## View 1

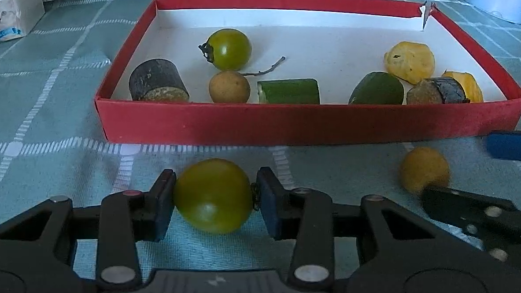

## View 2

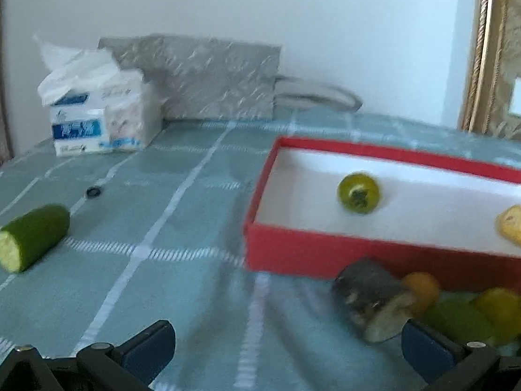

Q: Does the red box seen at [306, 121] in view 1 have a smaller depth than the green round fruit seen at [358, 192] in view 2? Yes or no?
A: yes
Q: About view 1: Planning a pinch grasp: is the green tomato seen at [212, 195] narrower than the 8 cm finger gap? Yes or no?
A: yes
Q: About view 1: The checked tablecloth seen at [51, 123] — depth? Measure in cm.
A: 21.9
